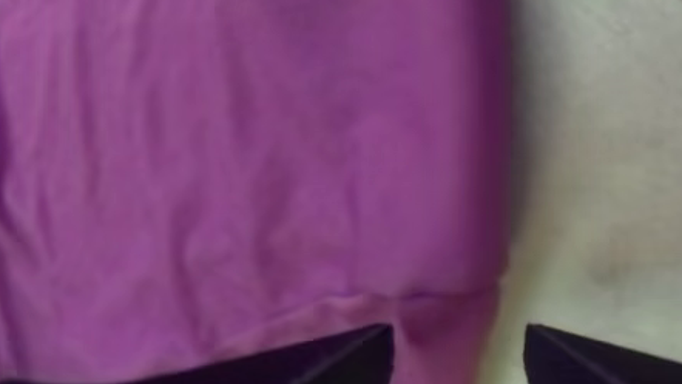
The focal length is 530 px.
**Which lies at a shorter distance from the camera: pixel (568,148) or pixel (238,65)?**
pixel (568,148)

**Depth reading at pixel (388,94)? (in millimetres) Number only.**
126

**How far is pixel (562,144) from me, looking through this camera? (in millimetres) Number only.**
110

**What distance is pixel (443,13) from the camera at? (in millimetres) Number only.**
113

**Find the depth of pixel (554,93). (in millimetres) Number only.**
108

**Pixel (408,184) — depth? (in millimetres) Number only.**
127

